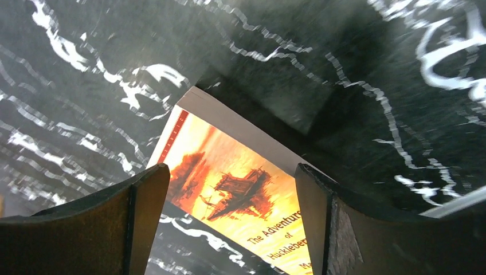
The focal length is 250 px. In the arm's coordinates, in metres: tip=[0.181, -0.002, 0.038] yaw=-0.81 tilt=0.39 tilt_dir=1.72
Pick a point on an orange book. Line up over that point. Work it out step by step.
Orange book: pixel (231, 187)
Where the gripper would land: (234, 161)
Gap right in the image ≈ -0.002 m
Gap up in the image ≈ -0.024 m
Image right, in the arm's axes = (cos(yaw), sin(yaw)) = (cos(-0.81), sin(-0.81)) = (0.689, -0.724)
Image up, in the arm's axes = (-sin(yaw), cos(yaw)) = (0.724, 0.689)
Move = gap right · image right + gap up · image up = -0.002 · (0.689, -0.724) + (-0.024) · (0.724, 0.689) = (-0.019, -0.015) m
Goal = tip + move = (0.181, -0.002) + (-0.019, -0.015) = (0.162, -0.017) m
Distance to move = √((-0.019)² + (-0.015)²) = 0.024 m
Lined up already (within 0.02 m)? 0.024 ≥ 0.02, so no
